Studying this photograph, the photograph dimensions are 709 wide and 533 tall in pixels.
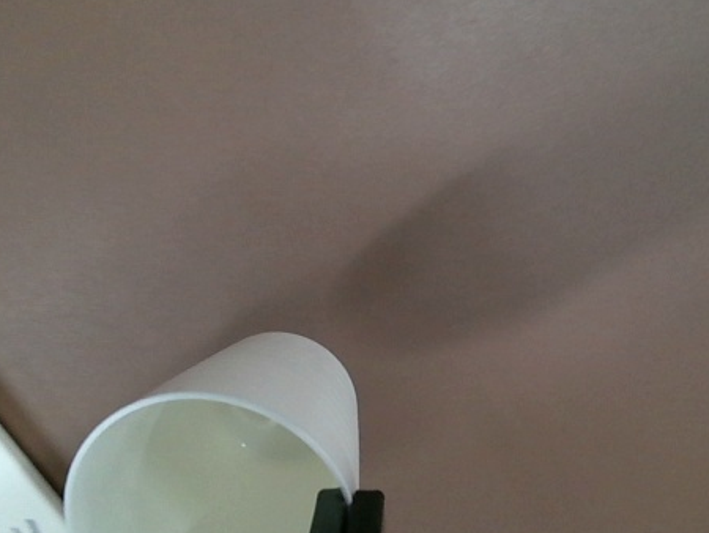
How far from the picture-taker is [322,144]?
0.28 m

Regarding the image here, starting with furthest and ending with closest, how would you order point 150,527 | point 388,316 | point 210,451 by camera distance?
point 388,316 → point 210,451 → point 150,527

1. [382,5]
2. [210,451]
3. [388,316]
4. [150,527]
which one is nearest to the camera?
[150,527]

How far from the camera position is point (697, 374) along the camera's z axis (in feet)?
0.94

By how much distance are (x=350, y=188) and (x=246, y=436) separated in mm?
118

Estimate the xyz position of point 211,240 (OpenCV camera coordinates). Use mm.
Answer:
(-66, -12, 291)

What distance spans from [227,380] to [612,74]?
20.9 cm

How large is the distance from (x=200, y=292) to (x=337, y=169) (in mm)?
89

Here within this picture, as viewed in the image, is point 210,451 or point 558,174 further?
point 558,174

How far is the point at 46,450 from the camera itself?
0.32 meters

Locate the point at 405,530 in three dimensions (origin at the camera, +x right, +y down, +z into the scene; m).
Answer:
(0.028, 0.142, 0.319)

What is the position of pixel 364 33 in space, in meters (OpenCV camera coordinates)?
(0.005, -0.099, 0.266)

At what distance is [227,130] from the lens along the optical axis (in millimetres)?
279

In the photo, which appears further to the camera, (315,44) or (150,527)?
(315,44)

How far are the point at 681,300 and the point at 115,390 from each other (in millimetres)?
282

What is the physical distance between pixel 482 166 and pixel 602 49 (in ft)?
0.23

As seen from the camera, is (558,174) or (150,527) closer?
(150,527)

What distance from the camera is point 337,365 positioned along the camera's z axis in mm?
235

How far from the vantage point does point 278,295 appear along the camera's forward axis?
0.29 metres

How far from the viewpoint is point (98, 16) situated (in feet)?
0.89

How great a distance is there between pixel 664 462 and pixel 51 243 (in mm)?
323

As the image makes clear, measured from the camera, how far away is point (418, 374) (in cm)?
29.8

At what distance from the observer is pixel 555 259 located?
0.28 m
